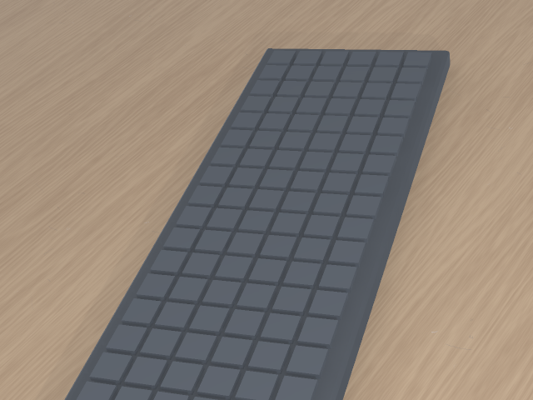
How far does the camera sit from the keyboard at x=276, y=236? I'd estimate 54.2 centimetres.
What's the z-distance of the spot at pixel x=281, y=69 from the camera? Its depth is about 67.7 centimetres.
how far is it the keyboard at x=276, y=236 to the spot at pixel x=223, y=393 About 11.0 centimetres, straight-line.
The spot at pixel x=223, y=393 is how far from the camera? That's 46.1 centimetres.
Nearer to camera: the spot at pixel x=158, y=13, or the spot at pixel x=113, y=266? The spot at pixel x=113, y=266 is nearer.
How far apart are the spot at pixel x=281, y=69 and the spot at pixel x=158, y=13 in real space, point to point? Approximately 17.8 centimetres.
How far apart, point to point, are the spot at pixel x=158, y=392 and the spot at pixel x=124, y=211? Around 17.0 centimetres.
